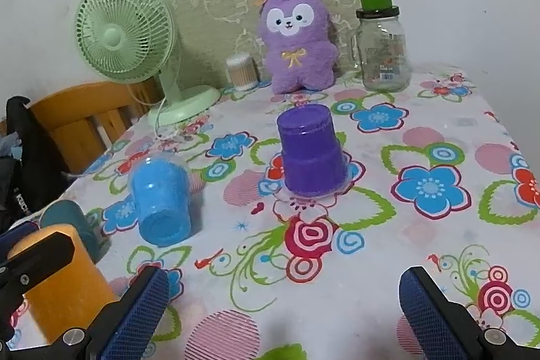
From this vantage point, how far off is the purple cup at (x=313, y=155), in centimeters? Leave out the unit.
29.6
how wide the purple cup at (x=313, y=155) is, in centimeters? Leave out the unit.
5.8
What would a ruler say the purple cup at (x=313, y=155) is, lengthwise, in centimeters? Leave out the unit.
9.1
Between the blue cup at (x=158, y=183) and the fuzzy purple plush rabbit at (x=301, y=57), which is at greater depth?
fuzzy purple plush rabbit
